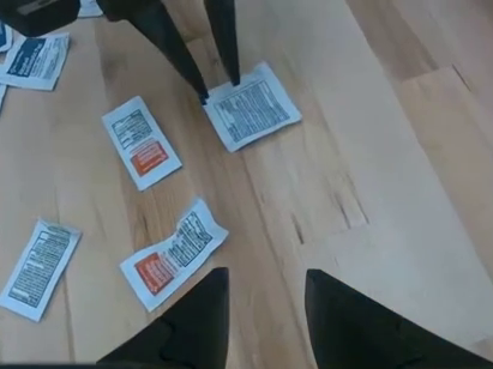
<question>To reach the blue-printed packet at (36, 55) from the image centre, should the gripper move towards or away from the image's right edge?</question>
<answer>away from</answer>
<question>Tapping the blue-printed packet at (36, 55) on its left side as the camera sees it: will that move the blue-printed packet at (36, 55) away from the crinkled white printed packet at (250, 108)?</question>
<answer>no</answer>
